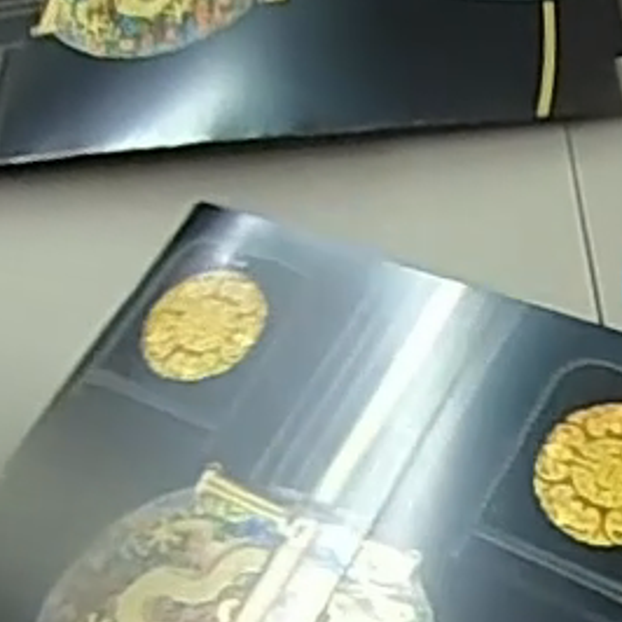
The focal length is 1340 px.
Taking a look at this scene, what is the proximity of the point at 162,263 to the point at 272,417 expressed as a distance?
0.11 m

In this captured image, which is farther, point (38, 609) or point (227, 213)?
point (227, 213)

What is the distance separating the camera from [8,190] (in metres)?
0.63

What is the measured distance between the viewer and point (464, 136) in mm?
599

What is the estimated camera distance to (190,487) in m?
0.53

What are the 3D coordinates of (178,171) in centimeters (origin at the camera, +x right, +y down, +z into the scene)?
(-6.0, -6.4, 61.8)

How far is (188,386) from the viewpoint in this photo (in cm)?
56.6

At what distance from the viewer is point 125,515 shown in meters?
0.54

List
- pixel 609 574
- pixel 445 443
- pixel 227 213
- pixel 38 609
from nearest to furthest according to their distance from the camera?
pixel 609 574
pixel 445 443
pixel 38 609
pixel 227 213

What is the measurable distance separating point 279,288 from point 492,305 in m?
0.10

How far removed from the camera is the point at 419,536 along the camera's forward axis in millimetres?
482

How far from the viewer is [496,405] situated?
49.9cm

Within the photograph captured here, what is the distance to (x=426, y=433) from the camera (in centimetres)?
50.4

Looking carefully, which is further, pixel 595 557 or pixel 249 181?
pixel 249 181

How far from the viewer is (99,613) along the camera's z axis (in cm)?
51.4

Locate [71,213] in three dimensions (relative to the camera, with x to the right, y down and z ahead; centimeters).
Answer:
(-10.9, -4.5, 63.0)

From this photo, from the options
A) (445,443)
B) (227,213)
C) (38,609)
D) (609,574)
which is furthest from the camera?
(227,213)

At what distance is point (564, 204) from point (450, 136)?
61mm

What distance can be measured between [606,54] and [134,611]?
32.4 centimetres

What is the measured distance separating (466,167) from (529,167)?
0.095 ft

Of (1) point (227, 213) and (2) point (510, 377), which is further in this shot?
(1) point (227, 213)

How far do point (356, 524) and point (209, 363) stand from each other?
0.11m

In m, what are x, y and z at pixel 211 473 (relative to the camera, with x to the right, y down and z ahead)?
(-0.038, 0.063, 0.532)
